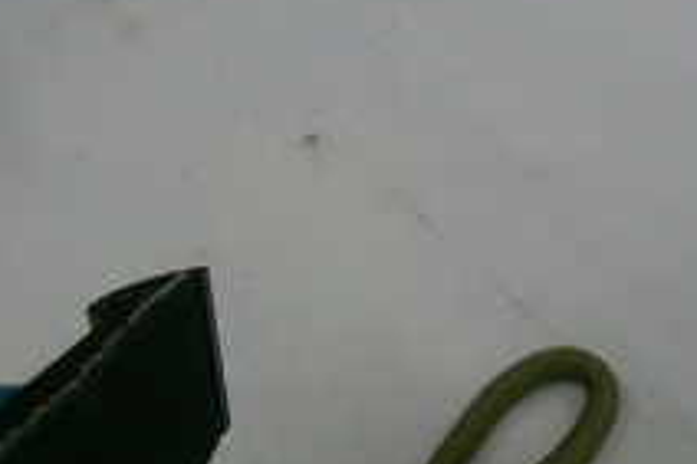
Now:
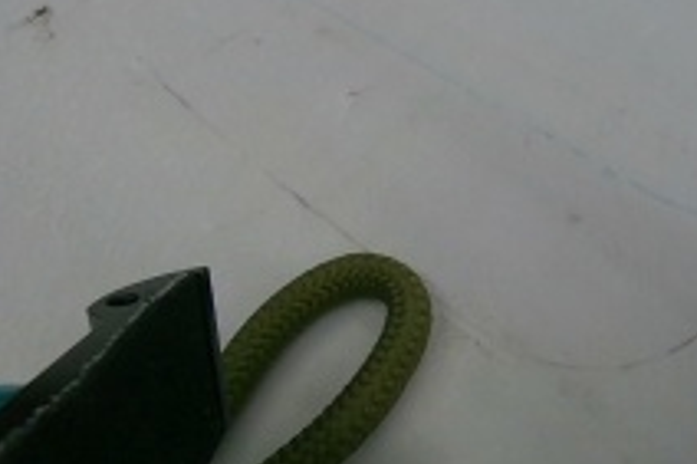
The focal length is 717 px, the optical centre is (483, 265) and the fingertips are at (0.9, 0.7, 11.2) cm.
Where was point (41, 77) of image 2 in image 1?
[312, 188]
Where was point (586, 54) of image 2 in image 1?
out of view
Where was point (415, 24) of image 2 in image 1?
[602, 172]
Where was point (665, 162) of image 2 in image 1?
out of view
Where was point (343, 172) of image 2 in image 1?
[549, 283]
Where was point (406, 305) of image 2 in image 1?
[604, 388]
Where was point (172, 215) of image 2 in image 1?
[417, 305]
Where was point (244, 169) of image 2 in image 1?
[472, 274]
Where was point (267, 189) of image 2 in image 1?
[489, 291]
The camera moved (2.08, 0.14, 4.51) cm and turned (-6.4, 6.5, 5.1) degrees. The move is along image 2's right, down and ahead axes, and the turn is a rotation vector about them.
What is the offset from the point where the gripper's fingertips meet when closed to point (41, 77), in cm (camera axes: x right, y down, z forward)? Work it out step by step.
In image 1: (312, 188)
Lens distortion: small
Without the rotation = (312, 188) rotated by (6.4, -6.5, -5.1) degrees = (209, 122)
Disparity in x = 209 − 41 = 168 px
Pixels from centre = 209 − 483 = -274 px
Depth = (focal length × move right − pixels from centre × move ahead) / disparity = (717 × 2.08 − (-274) × 4.51) / 168 = (1491.36 − (-1235.74)) / 168 = 2727.1 / 168 = 16.2 cm
Right of the camera = (x − centre x) × depth / focal length = (41 − 483) × 16.2 / 717 = -10.0 cm
Down from the camera = (y − centre y) × depth / focal length = (77 − 265) × 16.2 / 717 = -4.2 cm
Offset = (right, down, depth) − fingertips = (-10.0, -4.2, 16.2) − (0.9, 0.7, 11.2) = (-10.9, -4.9, 5.0) cm
Would the fingertips close on that exact spot? no
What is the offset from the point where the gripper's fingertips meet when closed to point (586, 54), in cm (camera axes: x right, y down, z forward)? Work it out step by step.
In image 1: out of view, so can't triangulate
Estimated depth ≈ 13.5 cm
Right of the camera = (x − centre x) × depth / focal length = (586 − 483) × 13.5 / 717 = 1.9 cm
Down from the camera = (y − centre y) × depth / focal length = (54 − 265) × 13.5 / 717 = -4.0 cm
Offset = (right, down, depth) − fingertips = (1.9, -4.0, 13.5) − (0.9, 0.7, 11.2) = (1.0, -4.7, 2.3) cm
Would the fingertips close on that exact spot? no
